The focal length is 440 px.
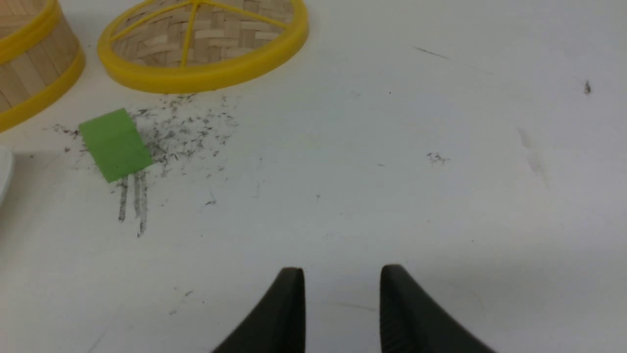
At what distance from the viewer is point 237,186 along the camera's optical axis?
316 millimetres

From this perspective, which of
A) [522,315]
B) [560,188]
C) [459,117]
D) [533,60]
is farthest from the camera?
[533,60]

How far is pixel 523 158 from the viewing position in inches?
12.16

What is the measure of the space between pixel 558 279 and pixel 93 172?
32.4 centimetres

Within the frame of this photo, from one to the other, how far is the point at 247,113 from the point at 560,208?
24.7cm

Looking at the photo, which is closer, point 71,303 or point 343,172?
point 71,303

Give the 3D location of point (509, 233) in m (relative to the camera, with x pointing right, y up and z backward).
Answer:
(0.110, -0.029, -0.264)

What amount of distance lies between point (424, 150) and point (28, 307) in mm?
271

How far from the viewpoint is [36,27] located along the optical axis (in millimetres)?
396

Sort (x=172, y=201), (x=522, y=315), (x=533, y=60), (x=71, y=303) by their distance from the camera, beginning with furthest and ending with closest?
(x=533, y=60)
(x=172, y=201)
(x=71, y=303)
(x=522, y=315)

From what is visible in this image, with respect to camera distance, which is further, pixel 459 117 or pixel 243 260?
pixel 459 117

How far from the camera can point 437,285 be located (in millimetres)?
244

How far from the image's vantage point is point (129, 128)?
0.319 m

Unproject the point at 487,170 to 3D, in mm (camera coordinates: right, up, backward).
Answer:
(112, 10, -304)

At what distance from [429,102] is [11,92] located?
360 mm

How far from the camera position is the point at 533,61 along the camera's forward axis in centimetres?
39.7

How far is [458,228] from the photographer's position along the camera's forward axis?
0.271m

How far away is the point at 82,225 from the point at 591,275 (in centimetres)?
31.3

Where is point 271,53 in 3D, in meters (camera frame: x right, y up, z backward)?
(-0.049, 0.125, -0.424)

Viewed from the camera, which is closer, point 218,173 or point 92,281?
point 92,281

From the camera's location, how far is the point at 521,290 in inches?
9.33

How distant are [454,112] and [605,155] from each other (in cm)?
10.8

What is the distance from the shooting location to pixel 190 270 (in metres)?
0.266
